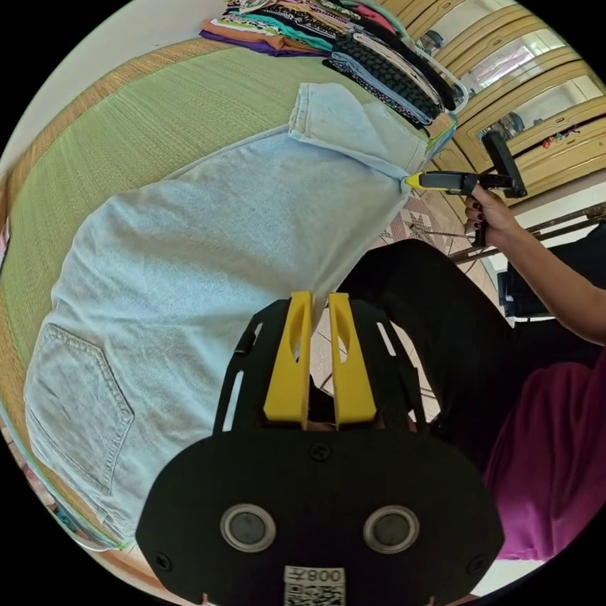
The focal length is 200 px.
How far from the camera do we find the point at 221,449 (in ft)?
0.159

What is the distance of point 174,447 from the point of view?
22.0 centimetres

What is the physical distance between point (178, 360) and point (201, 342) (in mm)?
45

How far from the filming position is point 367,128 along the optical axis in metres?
0.421

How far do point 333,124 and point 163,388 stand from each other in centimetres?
66.0

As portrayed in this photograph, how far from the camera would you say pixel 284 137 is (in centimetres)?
34.7

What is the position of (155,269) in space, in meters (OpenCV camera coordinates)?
(-0.229, -0.051, 0.260)

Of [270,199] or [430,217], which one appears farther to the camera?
[430,217]

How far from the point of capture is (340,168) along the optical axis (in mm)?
377

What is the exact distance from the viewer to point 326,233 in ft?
1.144

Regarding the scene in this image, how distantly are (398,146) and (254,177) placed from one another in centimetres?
50.2

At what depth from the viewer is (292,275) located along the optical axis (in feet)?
1.047

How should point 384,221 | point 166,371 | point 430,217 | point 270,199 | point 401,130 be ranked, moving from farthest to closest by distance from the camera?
point 430,217 → point 401,130 → point 384,221 → point 270,199 → point 166,371

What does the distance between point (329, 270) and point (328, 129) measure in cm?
37.2

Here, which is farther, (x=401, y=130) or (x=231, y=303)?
(x=401, y=130)

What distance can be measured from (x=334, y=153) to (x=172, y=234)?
0.378m

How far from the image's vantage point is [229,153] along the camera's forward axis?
311 mm

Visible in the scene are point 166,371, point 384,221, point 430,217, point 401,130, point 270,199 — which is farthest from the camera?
point 430,217

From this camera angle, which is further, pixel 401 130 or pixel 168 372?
pixel 401 130

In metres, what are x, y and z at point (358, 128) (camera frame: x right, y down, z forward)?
(0.142, -0.484, 0.411)

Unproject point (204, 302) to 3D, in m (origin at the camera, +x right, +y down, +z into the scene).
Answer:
(-0.143, 0.000, 0.274)

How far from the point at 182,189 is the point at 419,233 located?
1.603 m

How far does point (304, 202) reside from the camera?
342 mm
